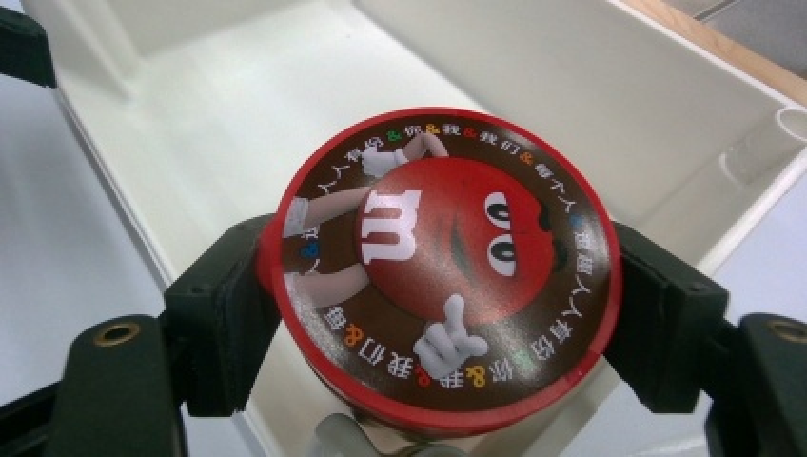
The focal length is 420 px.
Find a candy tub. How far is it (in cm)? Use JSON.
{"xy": [448, 273], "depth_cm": 7.3}
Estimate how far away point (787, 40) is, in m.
1.58
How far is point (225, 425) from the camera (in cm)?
15.2
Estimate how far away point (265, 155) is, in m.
0.22
